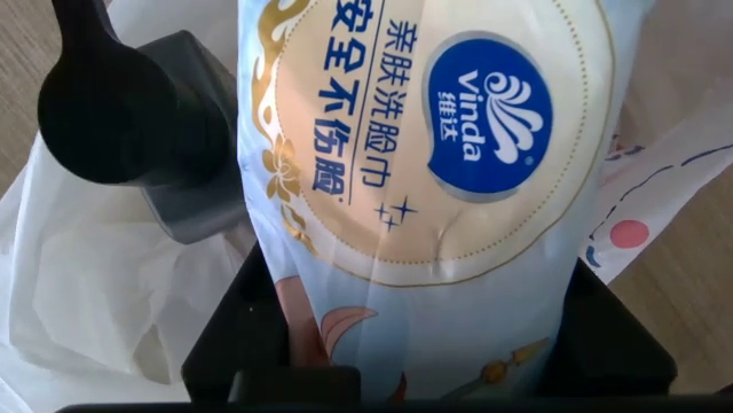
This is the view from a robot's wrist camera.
The surface at (x=144, y=34) sits 20.7cm from the camera.
From where the picture was taken, the surface at (x=698, y=317) is about 25.0cm away.
The surface at (x=30, y=178) has a depth from the camera of 20.4cm.
The surface at (x=111, y=302) lies at a distance from the surface at (x=112, y=174) of about 15.1cm.
The surface at (x=61, y=240) has a depth from the camera of 20.6cm.
The distance from the surface at (x=165, y=85) to the surface at (x=30, y=178) is 17.9cm.
